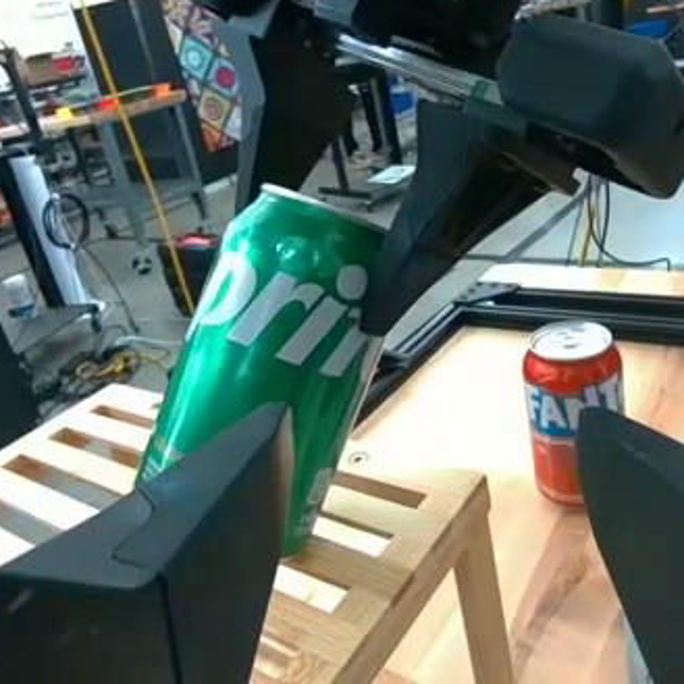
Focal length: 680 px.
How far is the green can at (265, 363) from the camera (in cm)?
22.1
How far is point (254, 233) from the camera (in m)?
0.205
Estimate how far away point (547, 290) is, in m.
0.781
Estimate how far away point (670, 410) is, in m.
0.557
